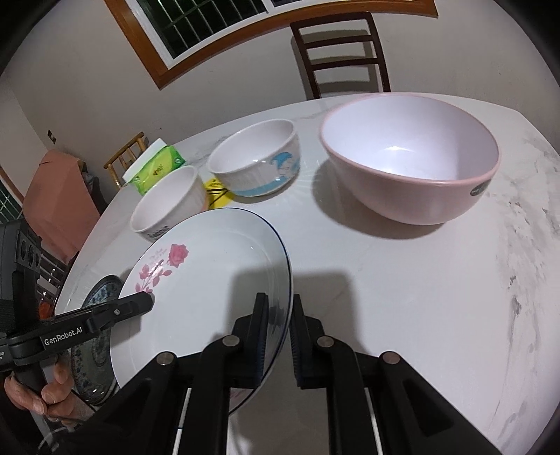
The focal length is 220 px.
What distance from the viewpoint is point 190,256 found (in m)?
0.189

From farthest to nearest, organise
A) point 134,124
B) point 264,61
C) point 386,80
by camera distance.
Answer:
point 134,124 → point 264,61 → point 386,80

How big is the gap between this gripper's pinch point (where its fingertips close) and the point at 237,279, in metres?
0.049

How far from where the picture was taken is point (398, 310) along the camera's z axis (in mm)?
131

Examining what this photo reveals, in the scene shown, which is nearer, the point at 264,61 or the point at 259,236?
the point at 259,236

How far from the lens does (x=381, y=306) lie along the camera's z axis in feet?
0.454

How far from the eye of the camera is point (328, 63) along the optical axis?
2.098 ft

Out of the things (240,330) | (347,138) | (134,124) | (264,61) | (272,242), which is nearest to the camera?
(240,330)

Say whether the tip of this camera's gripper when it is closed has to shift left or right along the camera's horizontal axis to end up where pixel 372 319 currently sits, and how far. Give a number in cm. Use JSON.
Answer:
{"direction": "right", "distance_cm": 6.8}

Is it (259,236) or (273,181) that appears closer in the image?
(259,236)

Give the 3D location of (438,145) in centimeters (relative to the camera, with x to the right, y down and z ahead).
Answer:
(16.8, -9.9, 15.8)

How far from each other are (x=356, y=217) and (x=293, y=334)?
0.463 feet

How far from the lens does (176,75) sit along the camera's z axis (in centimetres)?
83.5

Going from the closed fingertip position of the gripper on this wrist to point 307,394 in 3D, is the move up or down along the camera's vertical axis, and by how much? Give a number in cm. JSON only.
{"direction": "down", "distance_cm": 6.8}

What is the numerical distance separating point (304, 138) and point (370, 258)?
239mm

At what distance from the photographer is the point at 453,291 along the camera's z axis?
0.387 feet

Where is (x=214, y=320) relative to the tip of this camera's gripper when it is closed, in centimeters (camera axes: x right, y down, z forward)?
(-4.9, 2.5, 2.7)

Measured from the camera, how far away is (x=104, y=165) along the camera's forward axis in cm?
114.1

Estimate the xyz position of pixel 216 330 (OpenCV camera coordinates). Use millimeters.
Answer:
(-46, 68, 151)

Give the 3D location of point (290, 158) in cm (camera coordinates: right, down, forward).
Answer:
(1.5, -8.7, 21.4)

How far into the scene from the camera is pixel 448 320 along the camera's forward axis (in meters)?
0.109

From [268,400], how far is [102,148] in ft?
7.262

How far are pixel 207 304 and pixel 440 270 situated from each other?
0.190 meters

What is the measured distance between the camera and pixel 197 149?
48.6 centimetres

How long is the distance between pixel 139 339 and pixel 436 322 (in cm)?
23.7

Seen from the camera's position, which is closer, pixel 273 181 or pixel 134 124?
pixel 273 181

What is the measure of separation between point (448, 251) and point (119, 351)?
28.9 cm
